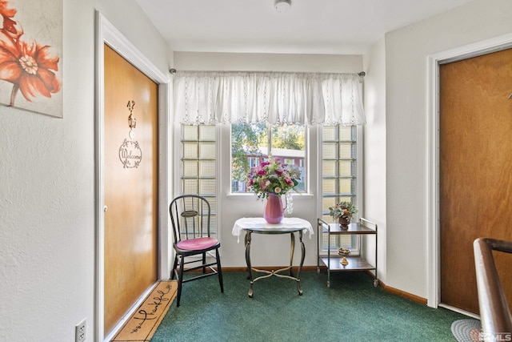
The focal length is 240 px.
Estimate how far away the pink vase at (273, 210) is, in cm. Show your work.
Opposite edges: (275, 193), (272, 224)
Physical size ≈ 31.8 cm
Size in the image = √((275 − 272)² + (224 − 193)²) = 31 px
Depth = focal length × physical size / size in the image = 240 × 31.8 / 31 = 246.2 cm
